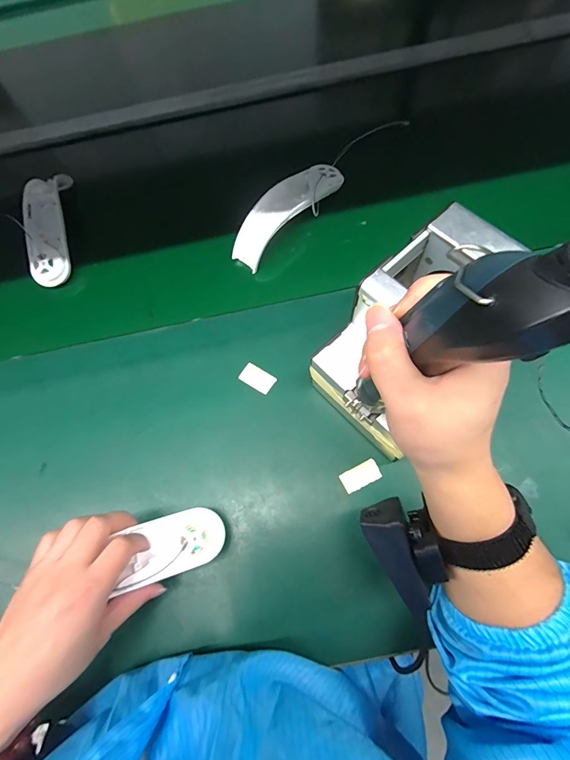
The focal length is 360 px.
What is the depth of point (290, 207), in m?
0.471
